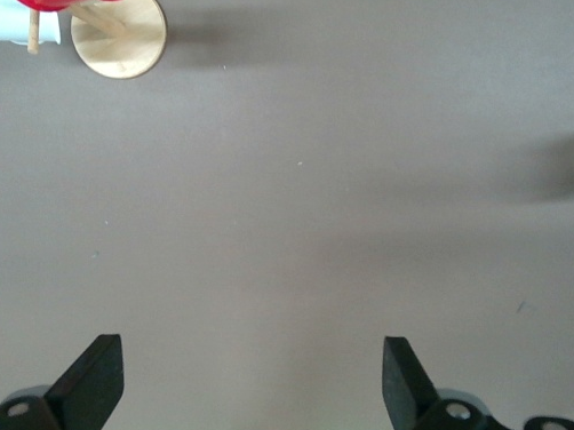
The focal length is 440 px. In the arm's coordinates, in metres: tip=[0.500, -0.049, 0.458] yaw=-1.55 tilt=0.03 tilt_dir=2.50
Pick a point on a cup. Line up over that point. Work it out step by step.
Cup: pixel (6, 16)
Spot straight below the gripper: (279, 202)
Offset right in the picture ~ -0.255 m
Offset up in the picture ~ 0.210 m
Picture right, in the arm's axes = (cos(yaw), sin(yaw)) = (cos(-1.55), sin(-1.55)) = (0.021, -1.000)
Picture up, in the arm's axes = (-sin(yaw), cos(yaw)) = (1.000, 0.021)
Move = offset right * picture right + offset up * picture up = -0.255 * (0.021, -1.000) + 0.210 * (1.000, 0.021) = (0.205, 0.259) m
Goal = tip + move = (0.500, -0.049) + (0.205, 0.259) = (0.705, 0.210) m
Distance to move = sqrt(0.205**2 + 0.259**2) = 0.330 m
Lined up before moving (within 0.02 m)? 0.330 >= 0.02, so no
